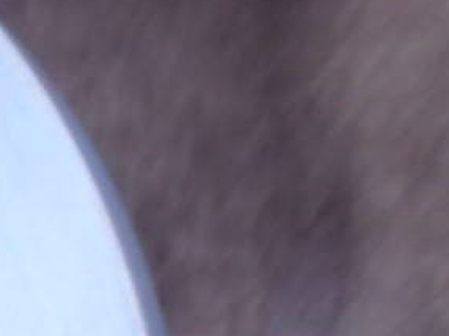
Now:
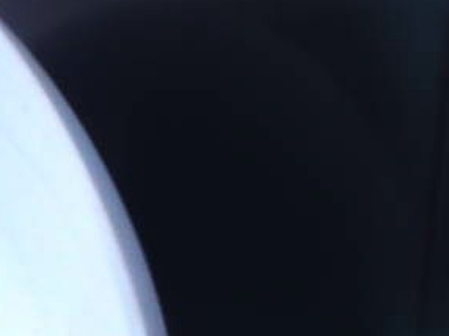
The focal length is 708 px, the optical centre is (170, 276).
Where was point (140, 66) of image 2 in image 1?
out of view
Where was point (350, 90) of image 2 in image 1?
out of view
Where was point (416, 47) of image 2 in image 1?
out of view
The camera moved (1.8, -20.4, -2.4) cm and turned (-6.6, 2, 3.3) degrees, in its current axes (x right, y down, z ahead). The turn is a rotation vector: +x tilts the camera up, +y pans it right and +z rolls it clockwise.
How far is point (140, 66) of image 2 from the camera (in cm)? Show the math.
Match in image 1: out of view, so can't triangulate
Depth ≈ 15.9 cm
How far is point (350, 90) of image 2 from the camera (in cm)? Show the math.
Match in image 1: out of view, so can't triangulate
Depth ≈ 13.5 cm
